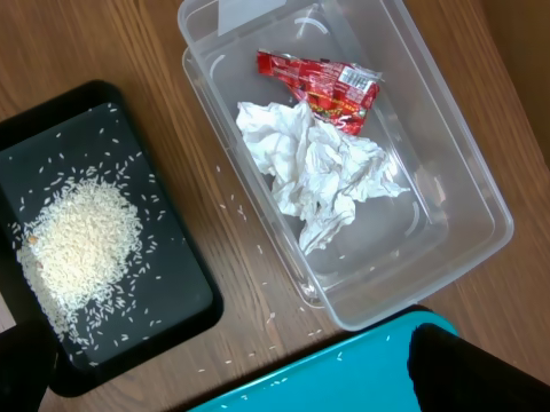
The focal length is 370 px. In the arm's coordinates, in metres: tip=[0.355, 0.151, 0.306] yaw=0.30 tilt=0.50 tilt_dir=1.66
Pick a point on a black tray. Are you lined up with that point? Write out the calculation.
Black tray: at (7, 152)
Where the gripper would land: (199, 248)
Offset right in the image ~ -0.203 m
Offset up in the image ~ 0.099 m
Image right, in the arm's axes = (cos(yaw), sin(yaw)) = (cos(0.30), sin(0.30)) = (0.955, 0.296)
Image up, in the arm's axes = (-sin(yaw), cos(yaw)) = (-0.296, 0.955)
Move = offset right * image right + offset up * image up = -0.203 * (0.955, 0.296) + 0.099 * (-0.296, 0.955) = (-0.223, 0.034) m
New position = tip + move = (0.355, 0.151) + (-0.223, 0.034) = (0.132, 0.185) m
Length of the move = sqrt((-0.223)**2 + 0.034**2) = 0.226 m
Lined up (within 0.02 m)? 0.226 >= 0.02, so no
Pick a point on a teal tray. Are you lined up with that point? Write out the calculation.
Teal tray: at (351, 378)
Where the gripper would land: (199, 248)
Offset right in the image ~ 0.171 m
Offset up in the image ~ -0.145 m
Image right, in the arm's axes = (cos(yaw), sin(yaw)) = (cos(0.30), sin(0.30)) = (0.955, 0.296)
Image up, in the arm's axes = (-sin(yaw), cos(yaw)) = (-0.296, 0.955)
Move = offset right * image right + offset up * image up = 0.171 * (0.955, 0.296) + (-0.145) * (-0.296, 0.955) = (0.206, -0.088) m
New position = tip + move = (0.355, 0.151) + (0.206, -0.088) = (0.561, 0.063) m
Length of the move = sqrt(0.206**2 + (-0.088)**2) = 0.224 m
Lined up (within 0.02 m)? 0.224 >= 0.02, so no
